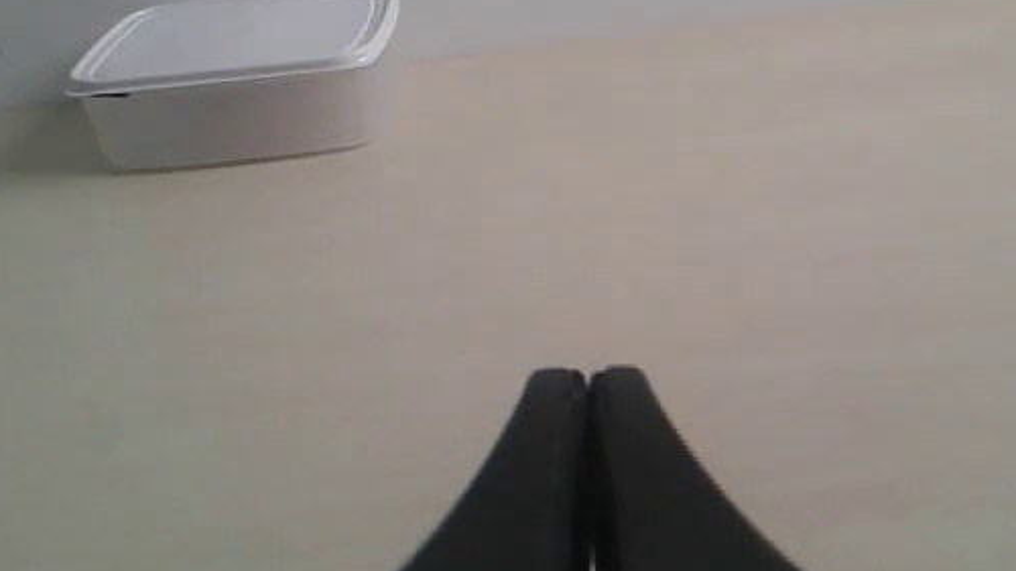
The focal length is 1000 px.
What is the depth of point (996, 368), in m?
0.39
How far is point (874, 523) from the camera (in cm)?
33.7
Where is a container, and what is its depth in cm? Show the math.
Position in the image: (234, 82)
Edges: (70, 97), (377, 66)
Size in the image = sqrt((377 - 70)^2 + (97 - 66)^2) = 309 px
Physical size: about 18.3 cm
Depth = focal length * physical size / size in the image = 1000 * 18.3 / 309 = 59.2 cm
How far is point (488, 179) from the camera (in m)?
0.57
